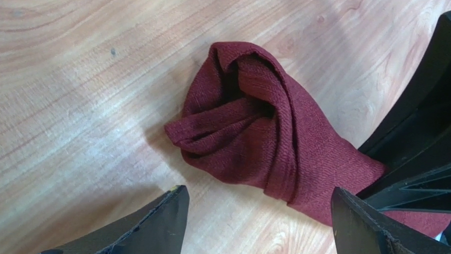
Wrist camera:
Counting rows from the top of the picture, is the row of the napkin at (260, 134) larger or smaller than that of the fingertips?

Smaller.

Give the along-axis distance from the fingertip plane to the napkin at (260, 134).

25 millimeters forward.

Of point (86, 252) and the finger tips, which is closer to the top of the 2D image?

The finger tips.

